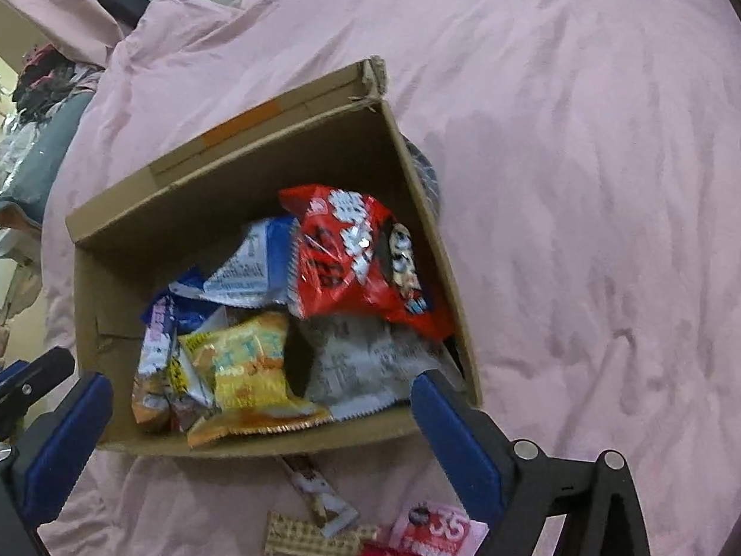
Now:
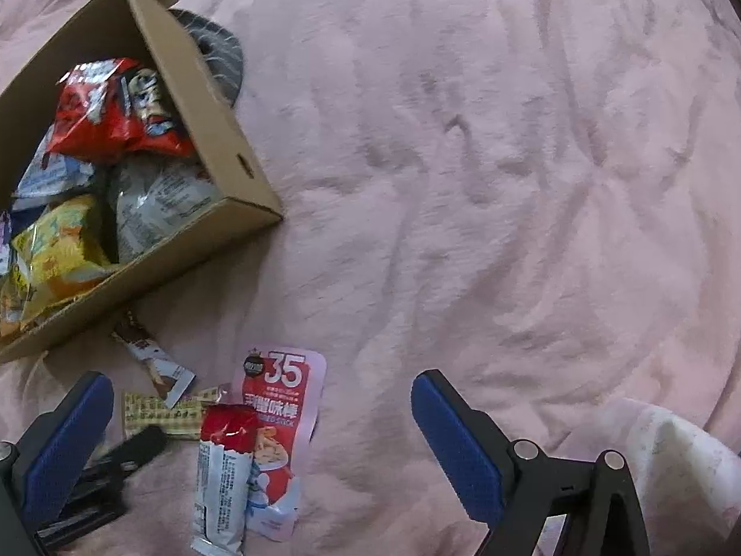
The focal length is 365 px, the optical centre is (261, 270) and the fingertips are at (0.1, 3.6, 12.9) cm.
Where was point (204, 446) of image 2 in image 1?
out of view
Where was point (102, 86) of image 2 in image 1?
[356, 231]
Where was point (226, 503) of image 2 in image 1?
out of view
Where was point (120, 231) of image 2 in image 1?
[321, 370]
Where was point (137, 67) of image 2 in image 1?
[392, 219]
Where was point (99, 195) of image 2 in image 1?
[289, 316]
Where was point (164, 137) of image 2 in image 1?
[421, 317]
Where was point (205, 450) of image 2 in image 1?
out of view
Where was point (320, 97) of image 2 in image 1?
[519, 275]
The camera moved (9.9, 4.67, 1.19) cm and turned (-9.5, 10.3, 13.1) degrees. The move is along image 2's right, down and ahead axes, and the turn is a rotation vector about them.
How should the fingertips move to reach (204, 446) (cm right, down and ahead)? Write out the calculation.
Match in image 1: out of view, so can't triangulate
Estimated depth ~ 17.9 cm
Right of the camera ~ -3.1 cm
Down from the camera ~ 9.5 cm
From the fingertips = (right, down, depth) - fingertips = (-3.1, 9.5, 17.9) - (0.1, 3.6, 12.9) = (-3.2, 5.9, 5.0) cm
Would closing now pinch that exact spot? no
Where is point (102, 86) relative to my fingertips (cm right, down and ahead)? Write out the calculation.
Match in image 1: (356, 231)
Lens distortion: too large to triangulate
Estimated depth ~ 17.3 cm
Right of the camera ~ -9.0 cm
Down from the camera ~ -10.3 cm
From the fingertips = (right, down, depth) - fingertips = (-9.0, -10.3, 17.3) - (0.1, 3.6, 12.9) = (-9.1, -13.9, 4.4) cm
Would closing now pinch that exact spot? no
